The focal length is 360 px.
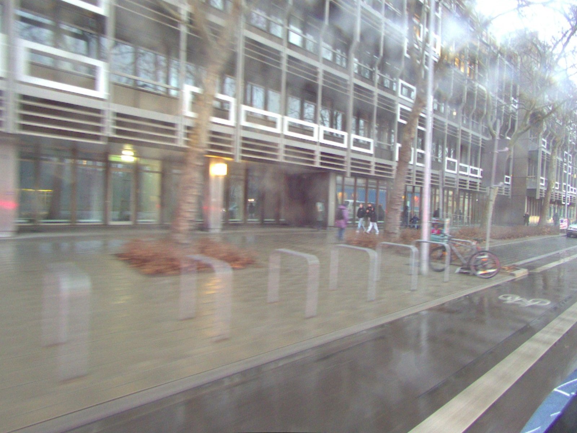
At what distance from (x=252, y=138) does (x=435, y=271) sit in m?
10.1

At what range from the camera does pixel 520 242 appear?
19264 millimetres

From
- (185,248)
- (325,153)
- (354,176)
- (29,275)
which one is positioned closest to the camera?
(29,275)

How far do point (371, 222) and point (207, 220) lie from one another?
9.04m

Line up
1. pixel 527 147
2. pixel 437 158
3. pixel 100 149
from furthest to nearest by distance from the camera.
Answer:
pixel 527 147 > pixel 437 158 > pixel 100 149

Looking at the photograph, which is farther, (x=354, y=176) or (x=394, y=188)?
(x=354, y=176)

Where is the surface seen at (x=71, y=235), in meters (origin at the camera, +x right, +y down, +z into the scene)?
(-7.22, 0.59, 11.70)

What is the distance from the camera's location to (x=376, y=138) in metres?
21.4

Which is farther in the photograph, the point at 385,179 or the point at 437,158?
the point at 437,158

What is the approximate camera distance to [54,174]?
16.9 metres

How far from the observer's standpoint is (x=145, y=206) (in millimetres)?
18281

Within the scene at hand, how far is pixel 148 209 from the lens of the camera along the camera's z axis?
1792 cm

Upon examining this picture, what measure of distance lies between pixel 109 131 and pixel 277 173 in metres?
11.9

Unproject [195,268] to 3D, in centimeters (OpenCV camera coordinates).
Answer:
(-202, 109, 776)

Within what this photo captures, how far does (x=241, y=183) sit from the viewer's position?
67.2ft

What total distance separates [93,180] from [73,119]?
206 inches

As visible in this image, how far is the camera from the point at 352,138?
19906mm

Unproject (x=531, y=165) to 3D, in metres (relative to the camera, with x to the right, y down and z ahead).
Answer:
(26.21, -5.35, 39.38)

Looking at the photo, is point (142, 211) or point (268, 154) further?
point (142, 211)

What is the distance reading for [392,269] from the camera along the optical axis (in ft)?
30.2

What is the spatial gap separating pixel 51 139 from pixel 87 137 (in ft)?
7.92

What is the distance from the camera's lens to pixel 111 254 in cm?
883

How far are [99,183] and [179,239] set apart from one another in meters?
8.69
